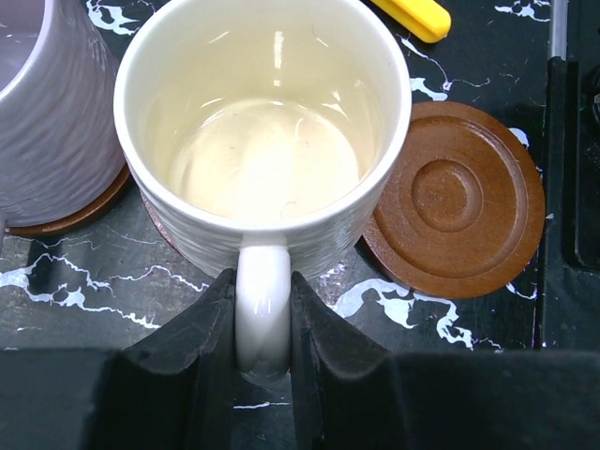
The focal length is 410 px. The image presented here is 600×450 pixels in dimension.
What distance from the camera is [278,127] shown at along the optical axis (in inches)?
6.69

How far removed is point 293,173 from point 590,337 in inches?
7.92

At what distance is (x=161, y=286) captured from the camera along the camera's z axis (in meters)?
0.200

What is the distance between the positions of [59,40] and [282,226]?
92mm

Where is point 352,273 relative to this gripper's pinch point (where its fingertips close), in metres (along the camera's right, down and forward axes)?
(0.042, 0.007, 0.070)

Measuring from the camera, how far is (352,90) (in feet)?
0.502

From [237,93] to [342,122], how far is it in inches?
1.76

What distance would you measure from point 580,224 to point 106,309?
26.5 centimetres

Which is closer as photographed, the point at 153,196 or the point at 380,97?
the point at 153,196

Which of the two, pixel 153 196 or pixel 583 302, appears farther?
pixel 583 302

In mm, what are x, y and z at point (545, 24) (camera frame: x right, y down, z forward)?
(156, -128, 270)

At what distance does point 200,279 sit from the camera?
204 mm

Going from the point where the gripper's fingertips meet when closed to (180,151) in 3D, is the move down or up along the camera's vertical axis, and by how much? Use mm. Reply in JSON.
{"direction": "up", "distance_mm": 49}

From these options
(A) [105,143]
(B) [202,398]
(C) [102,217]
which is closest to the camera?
(B) [202,398]

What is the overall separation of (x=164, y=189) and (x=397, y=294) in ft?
0.490

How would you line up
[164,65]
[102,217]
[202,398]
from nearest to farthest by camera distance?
[202,398] < [164,65] < [102,217]

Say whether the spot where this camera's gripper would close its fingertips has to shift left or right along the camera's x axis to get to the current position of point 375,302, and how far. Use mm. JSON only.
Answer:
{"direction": "right", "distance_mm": 53}

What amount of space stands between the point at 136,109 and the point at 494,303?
0.207 meters

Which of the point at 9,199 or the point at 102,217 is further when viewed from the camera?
the point at 102,217

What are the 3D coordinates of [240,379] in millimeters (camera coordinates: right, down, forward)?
(-30, 77, 200)

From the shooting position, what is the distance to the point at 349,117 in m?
0.162

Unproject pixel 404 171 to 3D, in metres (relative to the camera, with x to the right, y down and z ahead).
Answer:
(0.056, -0.029, 0.224)

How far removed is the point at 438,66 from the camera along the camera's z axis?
0.822 ft

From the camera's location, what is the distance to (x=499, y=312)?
0.756ft

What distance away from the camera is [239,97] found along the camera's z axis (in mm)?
168

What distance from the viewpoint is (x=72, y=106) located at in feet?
0.443

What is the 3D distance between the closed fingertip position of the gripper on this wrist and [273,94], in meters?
0.077
